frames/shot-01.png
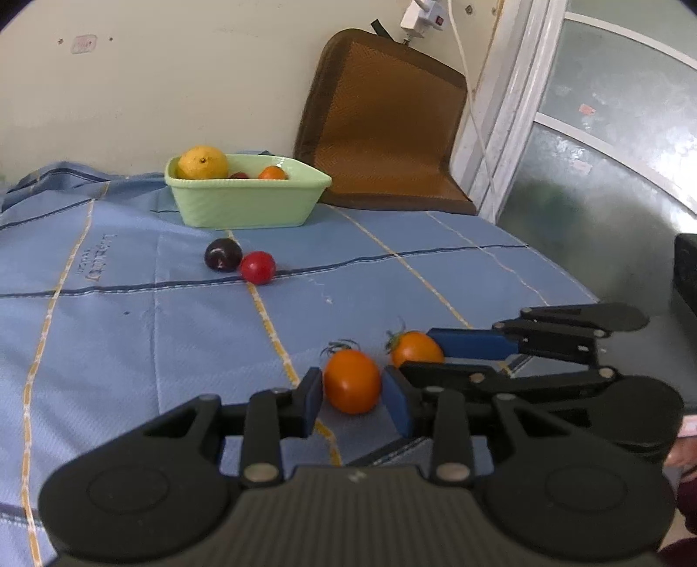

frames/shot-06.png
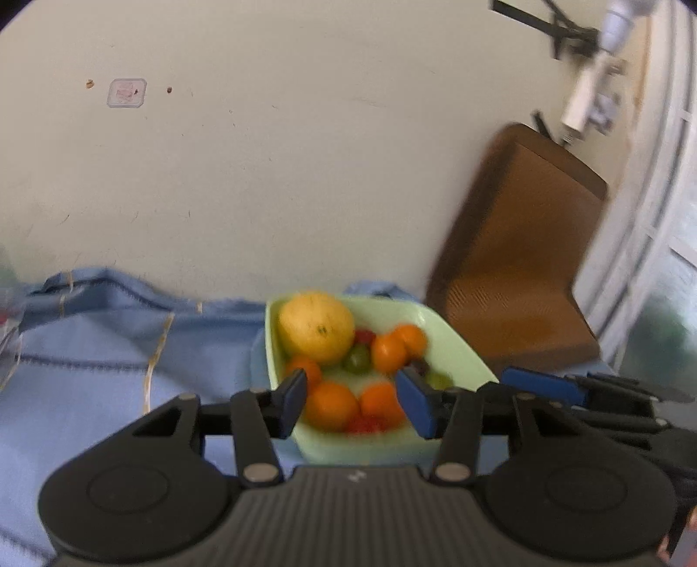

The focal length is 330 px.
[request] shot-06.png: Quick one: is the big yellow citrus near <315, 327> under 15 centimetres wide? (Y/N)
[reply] Y
